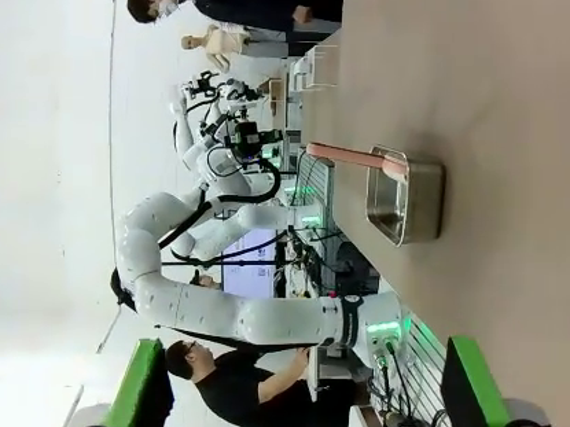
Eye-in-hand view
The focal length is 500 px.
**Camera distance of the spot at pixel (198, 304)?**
Close to 1.11 m.

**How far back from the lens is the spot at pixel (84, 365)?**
That's 3.68 m.

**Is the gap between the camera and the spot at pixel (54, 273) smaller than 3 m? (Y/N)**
N

